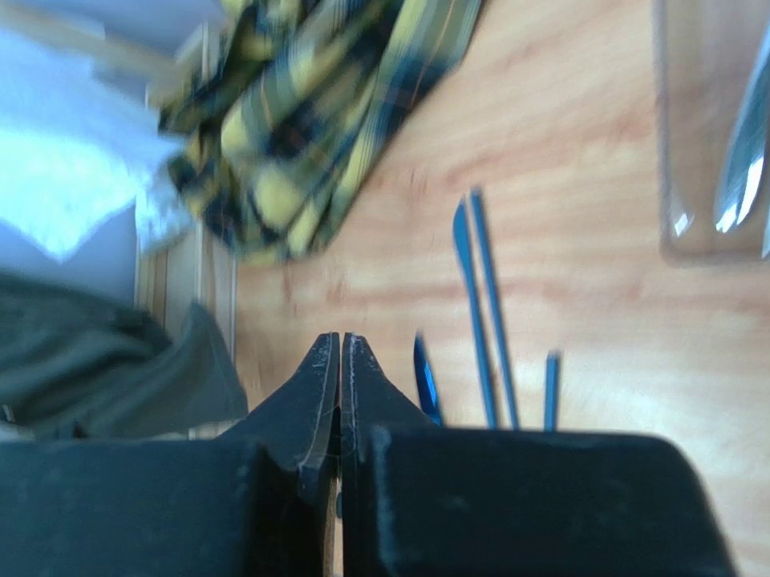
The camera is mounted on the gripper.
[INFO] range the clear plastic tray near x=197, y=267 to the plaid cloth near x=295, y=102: 27.1 cm
